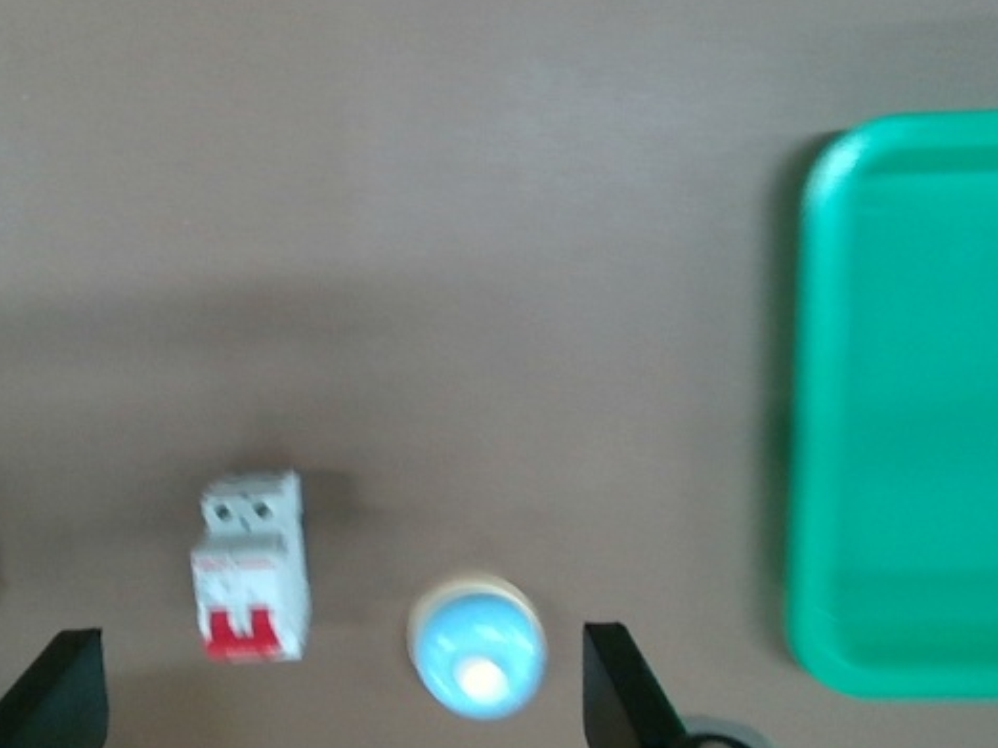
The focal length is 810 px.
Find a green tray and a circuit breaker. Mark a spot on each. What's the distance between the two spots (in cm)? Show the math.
Green tray: at (925, 518), depth: about 38.9 cm
Circuit breaker: at (250, 573), depth: about 34.1 cm
Gap in the image plane: about 31.8 cm
Depth gap = 38.9 - 34.1 = 4.8 cm
Distance = sqrt(gap in the image plane^2 + depth gap^2) = sqrt(31.8^2 + 4.8^2) = 32.2 cm
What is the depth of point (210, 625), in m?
0.34
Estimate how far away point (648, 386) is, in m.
0.39
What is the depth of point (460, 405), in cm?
39.2
